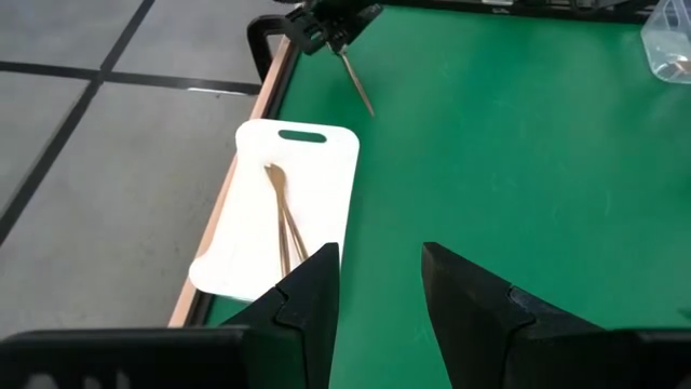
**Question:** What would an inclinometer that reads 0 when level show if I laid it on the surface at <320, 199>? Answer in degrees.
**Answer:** 4

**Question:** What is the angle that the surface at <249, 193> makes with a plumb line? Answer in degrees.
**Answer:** 20

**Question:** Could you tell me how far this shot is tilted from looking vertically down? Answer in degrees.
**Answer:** 28

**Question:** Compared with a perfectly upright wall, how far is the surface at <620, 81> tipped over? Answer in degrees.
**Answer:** 90

